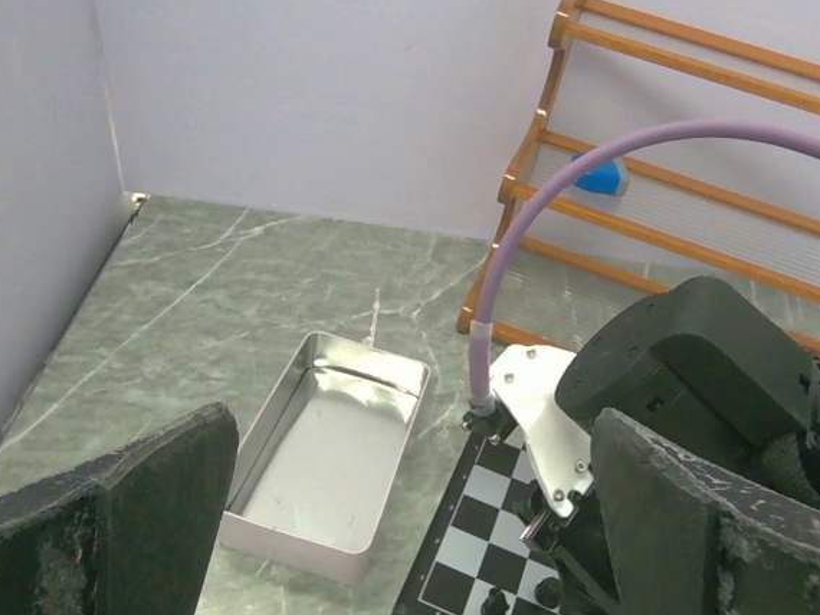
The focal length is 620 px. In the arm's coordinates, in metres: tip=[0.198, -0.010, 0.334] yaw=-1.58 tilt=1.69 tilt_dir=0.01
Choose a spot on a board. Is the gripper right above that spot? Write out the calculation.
Board: at (475, 556)
Going straight down, the gripper lands: below the image
Offset right in the image ~ 0.093 m
Offset up in the image ~ 0.130 m
Image right, in the arm's axes = (cos(yaw), sin(yaw)) = (cos(-1.58), sin(-1.58)) = (-0.009, -1.000)
Image up, in the arm's axes = (-sin(yaw), cos(yaw)) = (1.000, -0.009)
Move = offset right * image right + offset up * image up = 0.093 * (-0.009, -1.000) + 0.130 * (1.000, -0.009) = (0.129, -0.094) m
Goal = tip + move = (0.198, -0.010) + (0.129, -0.094) = (0.327, -0.104) m
Length of the move = sqrt(0.129**2 + (-0.094)**2) = 0.160 m
Lined up (within 0.02 m)? 0.160 >= 0.02, so no
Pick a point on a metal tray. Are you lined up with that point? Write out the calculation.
Metal tray: at (325, 440)
Going straight down, the gripper lands: below the image
Offset right in the image ~ -0.031 m
Offset up in the image ~ 0.233 m
Image right, in the arm's axes = (cos(yaw), sin(yaw)) = (cos(-1.58), sin(-1.58)) = (-0.009, -1.000)
Image up, in the arm's axes = (-sin(yaw), cos(yaw)) = (1.000, -0.009)
Move = offset right * image right + offset up * image up = -0.031 * (-0.009, -1.000) + 0.233 * (1.000, -0.009) = (0.233, 0.029) m
Goal = tip + move = (0.198, -0.010) + (0.233, 0.029) = (0.431, 0.019) m
Length of the move = sqrt(0.233**2 + 0.029**2) = 0.235 m
Lined up (within 0.02 m)? 0.235 >= 0.02, so no
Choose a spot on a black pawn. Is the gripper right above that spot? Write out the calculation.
Black pawn: at (495, 605)
Going straight down, the gripper lands: below the image
Offset right in the image ~ 0.101 m
Offset up in the image ~ 0.086 m
Image right, in the arm's axes = (cos(yaw), sin(yaw)) = (cos(-1.58), sin(-1.58)) = (-0.009, -1.000)
Image up, in the arm's axes = (-sin(yaw), cos(yaw)) = (1.000, -0.009)
Move = offset right * image right + offset up * image up = 0.101 * (-0.009, -1.000) + 0.086 * (1.000, -0.009) = (0.085, -0.102) m
Goal = tip + move = (0.198, -0.010) + (0.085, -0.102) = (0.283, -0.112) m
Length of the move = sqrt(0.085**2 + (-0.102)**2) = 0.133 m
Lined up (within 0.02 m)? 0.133 >= 0.02, so no
